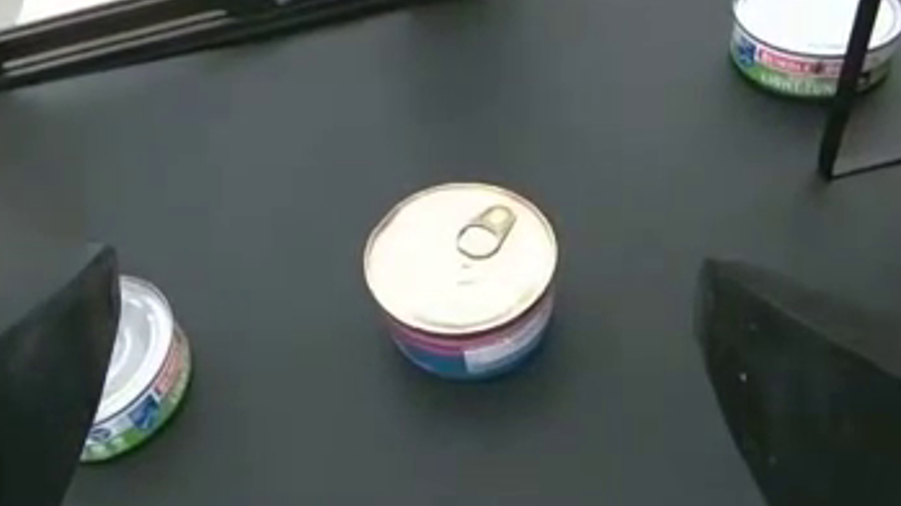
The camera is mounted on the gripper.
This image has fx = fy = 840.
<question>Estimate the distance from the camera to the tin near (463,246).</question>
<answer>approximately 38.0 centimetres</answer>
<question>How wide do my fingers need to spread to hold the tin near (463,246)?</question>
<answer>approximately 8.0 centimetres</answer>
